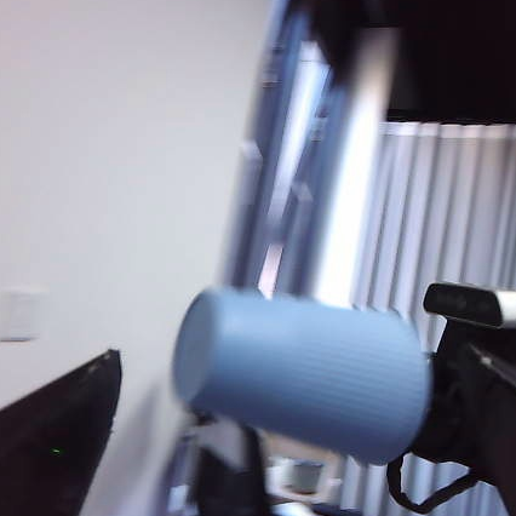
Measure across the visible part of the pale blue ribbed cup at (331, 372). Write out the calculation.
Physical size ≈ 12.6 cm
Endpoints: (182, 326), (427, 403)
Size in the image = √((427 - 182)² + (403 - 326)²) = 257 px
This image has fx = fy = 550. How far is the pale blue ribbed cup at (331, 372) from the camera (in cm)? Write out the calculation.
Distance = focal length × physical size / size in the image = 550 × 12.6 / 257 = 27.0 cm
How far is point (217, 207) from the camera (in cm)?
152.5
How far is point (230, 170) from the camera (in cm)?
154.0
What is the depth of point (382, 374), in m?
0.255
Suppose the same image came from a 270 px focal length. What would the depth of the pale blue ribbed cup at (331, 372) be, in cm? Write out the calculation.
Distance = focal length × physical size / size in the image = 270 × 12.6 / 257 = 13.2 cm
